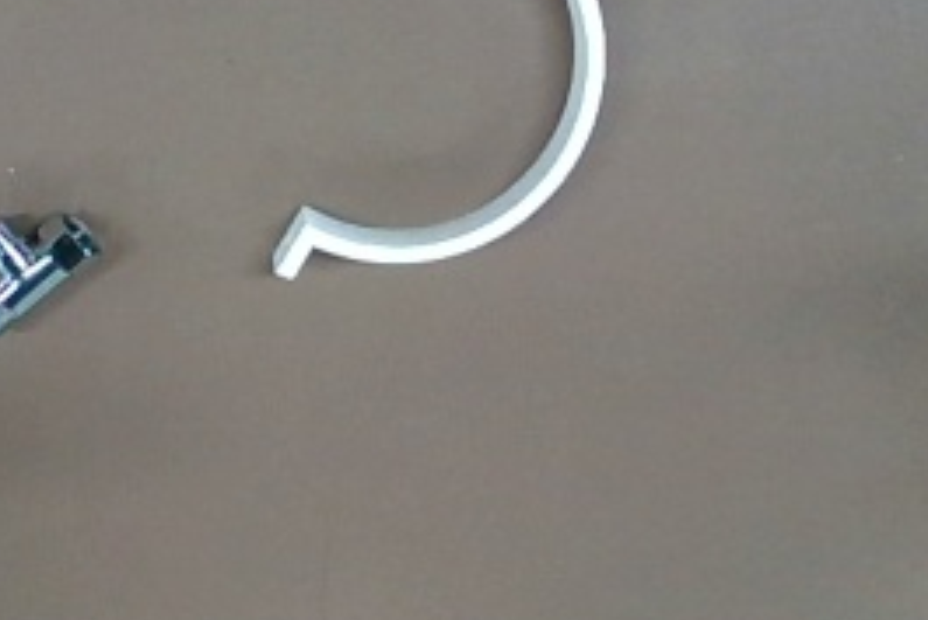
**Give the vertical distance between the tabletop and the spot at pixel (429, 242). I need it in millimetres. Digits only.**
19

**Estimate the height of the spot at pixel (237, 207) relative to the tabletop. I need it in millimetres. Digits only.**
0

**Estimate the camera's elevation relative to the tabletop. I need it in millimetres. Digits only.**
550

